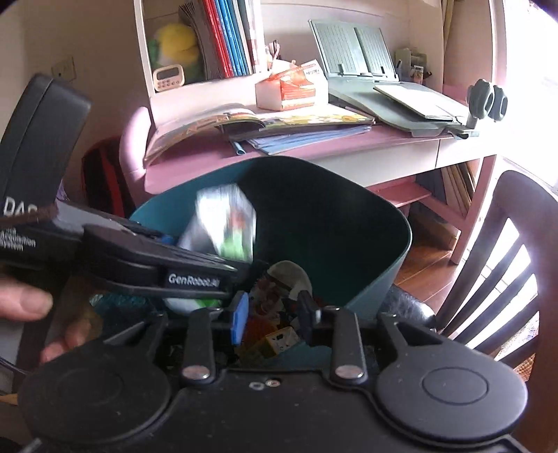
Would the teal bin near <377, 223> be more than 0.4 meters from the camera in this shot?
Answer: No
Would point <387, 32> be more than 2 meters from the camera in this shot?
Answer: No
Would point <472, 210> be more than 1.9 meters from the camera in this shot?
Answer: No
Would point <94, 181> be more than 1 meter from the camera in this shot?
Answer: No
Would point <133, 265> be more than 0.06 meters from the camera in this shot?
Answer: Yes
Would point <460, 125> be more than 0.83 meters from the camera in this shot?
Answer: No
